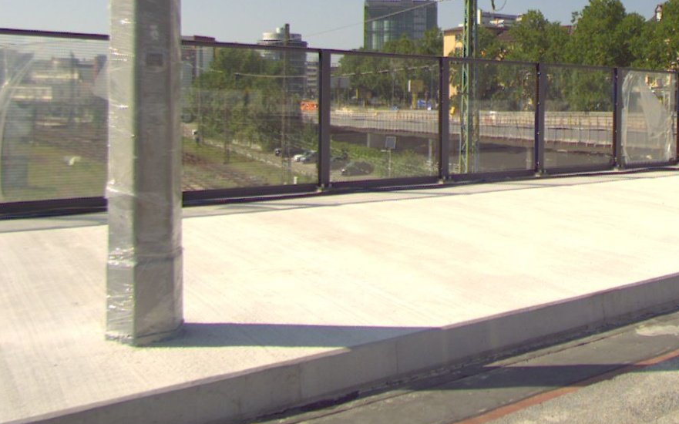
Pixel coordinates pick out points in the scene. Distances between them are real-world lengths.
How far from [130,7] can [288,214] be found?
4336 mm

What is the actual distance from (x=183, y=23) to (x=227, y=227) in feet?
11.1

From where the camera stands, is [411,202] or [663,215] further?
[411,202]

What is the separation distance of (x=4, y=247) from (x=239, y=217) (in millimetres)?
2222

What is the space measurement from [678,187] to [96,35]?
7.91 m

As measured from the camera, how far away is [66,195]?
85.4m

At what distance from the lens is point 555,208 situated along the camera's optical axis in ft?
29.0

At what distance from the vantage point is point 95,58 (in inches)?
342

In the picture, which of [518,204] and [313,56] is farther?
[313,56]

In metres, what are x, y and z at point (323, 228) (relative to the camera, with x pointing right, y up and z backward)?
(-0.13, -0.15, -7.65)

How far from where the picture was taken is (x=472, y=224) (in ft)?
26.1

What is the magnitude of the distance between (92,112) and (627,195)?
668 centimetres

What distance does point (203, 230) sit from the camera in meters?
7.61

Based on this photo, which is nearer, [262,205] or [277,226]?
[277,226]

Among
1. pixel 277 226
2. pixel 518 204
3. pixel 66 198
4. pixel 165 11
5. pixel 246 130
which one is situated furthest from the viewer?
pixel 66 198

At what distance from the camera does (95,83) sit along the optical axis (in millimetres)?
8744

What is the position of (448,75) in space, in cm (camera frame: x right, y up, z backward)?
(161, 191, -1109)

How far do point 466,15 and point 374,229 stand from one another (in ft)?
63.3

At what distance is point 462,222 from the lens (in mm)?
7984

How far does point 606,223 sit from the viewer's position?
26.2ft

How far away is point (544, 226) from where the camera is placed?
7.72 metres

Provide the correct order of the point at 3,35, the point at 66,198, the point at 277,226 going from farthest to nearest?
the point at 66,198
the point at 3,35
the point at 277,226

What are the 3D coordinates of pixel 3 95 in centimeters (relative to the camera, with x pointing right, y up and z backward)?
(-334, 117, -845)
